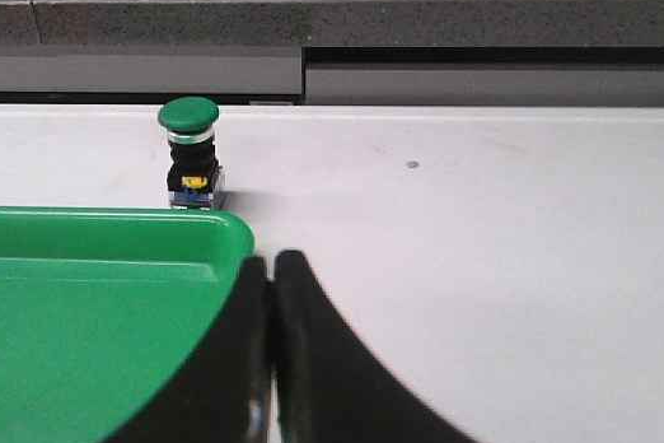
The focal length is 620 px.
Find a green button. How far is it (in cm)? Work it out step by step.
Position in the image: (190, 113)
Edges: (158, 115), (218, 115)
Size in the image = 218 - 158 = 60 px
Physical size: about 3.7 cm
Depth = focal length * physical size / size in the image = 620 * 3.7 / 60 = 38.2 cm
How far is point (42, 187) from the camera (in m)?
0.457
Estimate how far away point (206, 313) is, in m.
0.343
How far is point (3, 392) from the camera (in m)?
0.302
